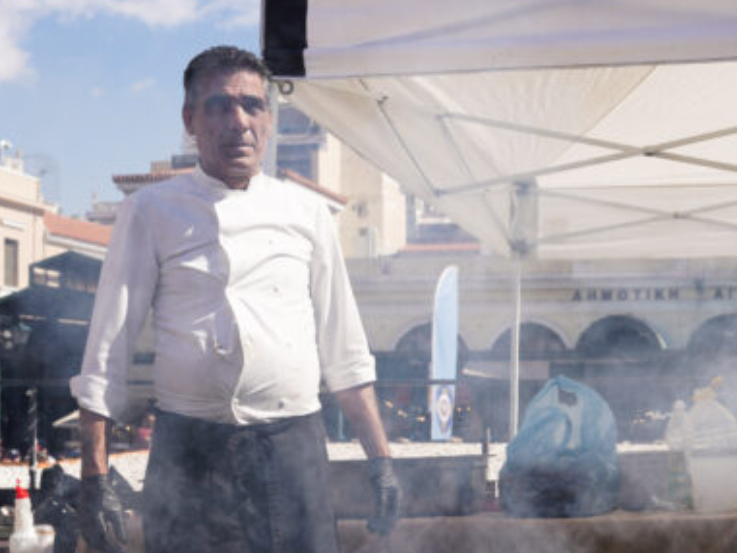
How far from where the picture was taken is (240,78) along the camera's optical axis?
2871mm

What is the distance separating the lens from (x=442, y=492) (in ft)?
13.6

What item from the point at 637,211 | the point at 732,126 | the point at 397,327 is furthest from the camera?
the point at 397,327

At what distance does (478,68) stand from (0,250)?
113 feet

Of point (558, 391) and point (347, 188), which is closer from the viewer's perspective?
point (558, 391)

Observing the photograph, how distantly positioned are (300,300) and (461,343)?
91.8 ft

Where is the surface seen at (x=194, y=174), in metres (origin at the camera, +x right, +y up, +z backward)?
(-0.47, 0.28, -2.96)

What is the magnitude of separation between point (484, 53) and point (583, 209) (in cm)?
348

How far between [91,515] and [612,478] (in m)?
2.05

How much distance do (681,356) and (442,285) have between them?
1750 centimetres

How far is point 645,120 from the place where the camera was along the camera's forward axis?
5.17 meters

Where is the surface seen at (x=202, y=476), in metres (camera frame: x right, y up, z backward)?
(-0.42, -0.51, -2.80)

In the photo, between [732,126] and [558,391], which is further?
[732,126]

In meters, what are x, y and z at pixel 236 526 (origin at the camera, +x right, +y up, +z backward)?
(-0.33, -0.64, -2.79)

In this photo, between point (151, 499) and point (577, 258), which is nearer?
point (151, 499)

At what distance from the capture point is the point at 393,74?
2900 mm

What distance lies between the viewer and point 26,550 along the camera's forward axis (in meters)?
3.89

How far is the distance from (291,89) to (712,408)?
7.03 ft

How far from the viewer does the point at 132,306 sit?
2843mm

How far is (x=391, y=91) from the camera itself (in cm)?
402

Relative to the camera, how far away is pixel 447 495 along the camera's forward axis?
4.13m

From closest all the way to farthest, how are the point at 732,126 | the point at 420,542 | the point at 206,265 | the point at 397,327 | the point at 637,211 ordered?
the point at 206,265
the point at 420,542
the point at 732,126
the point at 637,211
the point at 397,327

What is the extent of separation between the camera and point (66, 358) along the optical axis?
22.8 meters
